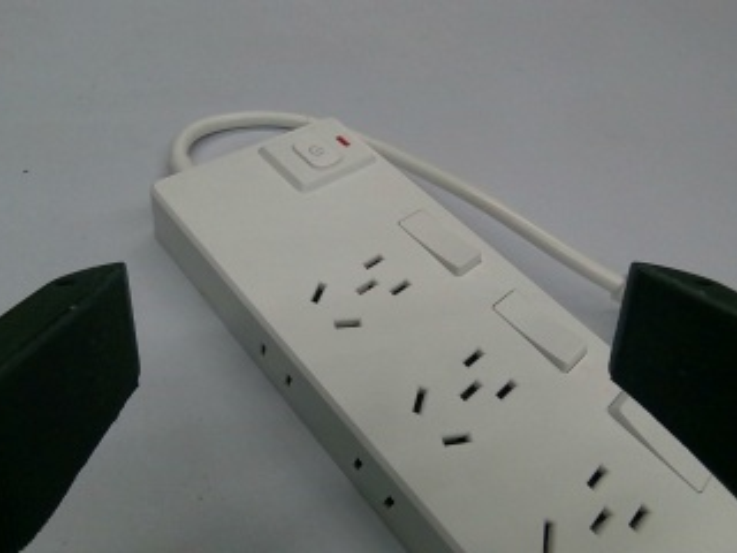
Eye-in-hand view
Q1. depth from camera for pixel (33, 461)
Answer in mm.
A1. It's about 62mm away.

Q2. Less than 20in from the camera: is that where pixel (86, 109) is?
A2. Yes.

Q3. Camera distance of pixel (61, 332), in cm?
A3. Roughly 6.7cm from the viewpoint.

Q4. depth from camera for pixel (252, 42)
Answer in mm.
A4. Around 283mm.

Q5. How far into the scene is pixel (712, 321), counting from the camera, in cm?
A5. The depth is 7.8cm.

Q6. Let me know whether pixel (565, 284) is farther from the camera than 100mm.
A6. Yes.

